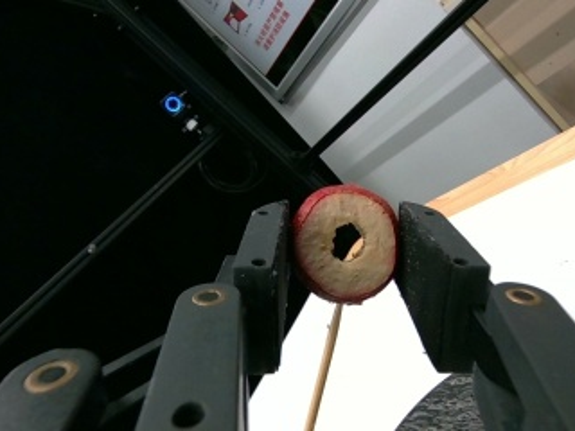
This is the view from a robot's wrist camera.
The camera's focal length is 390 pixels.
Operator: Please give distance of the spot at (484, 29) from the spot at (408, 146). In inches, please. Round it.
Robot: 19 inches
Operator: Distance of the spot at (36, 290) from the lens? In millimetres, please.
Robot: 1069 millimetres
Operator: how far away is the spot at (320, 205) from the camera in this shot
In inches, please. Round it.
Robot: 4 inches
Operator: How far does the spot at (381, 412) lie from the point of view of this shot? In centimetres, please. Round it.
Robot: 29 centimetres
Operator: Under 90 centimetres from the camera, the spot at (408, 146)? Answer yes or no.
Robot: no
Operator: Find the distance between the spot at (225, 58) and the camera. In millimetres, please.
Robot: 1506 millimetres
